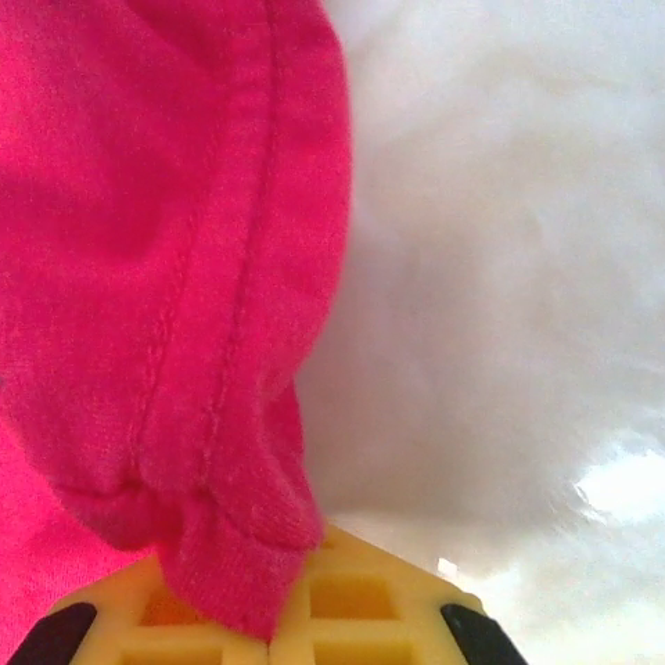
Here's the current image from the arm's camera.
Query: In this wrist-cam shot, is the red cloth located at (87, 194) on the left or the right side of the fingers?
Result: My answer: left.
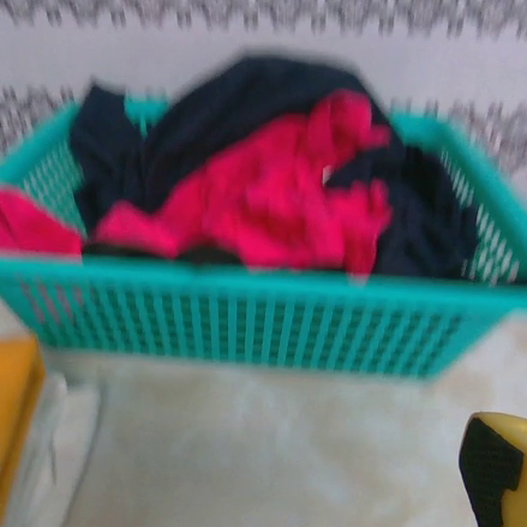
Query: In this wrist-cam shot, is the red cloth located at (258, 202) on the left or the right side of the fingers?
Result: My answer: right.
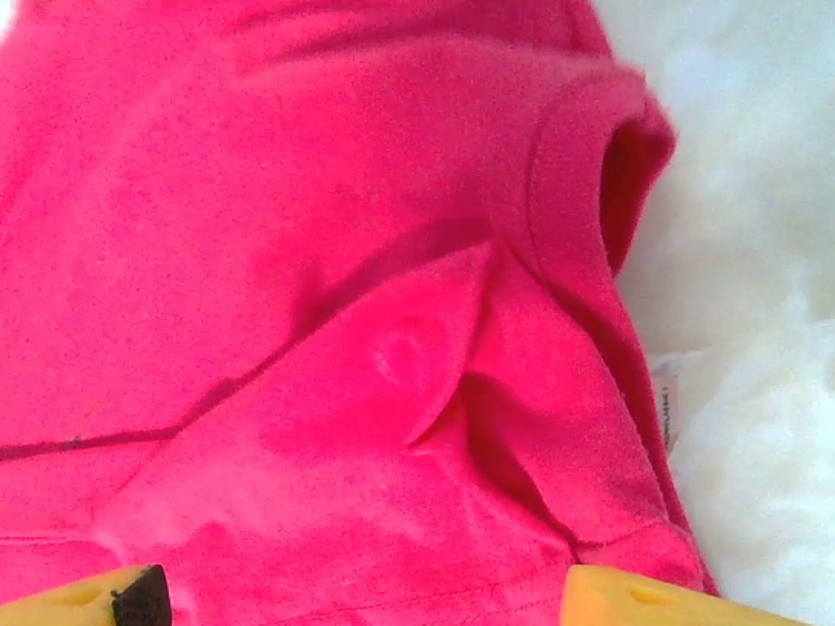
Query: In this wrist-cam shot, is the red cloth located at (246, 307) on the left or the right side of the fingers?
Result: My answer: left.
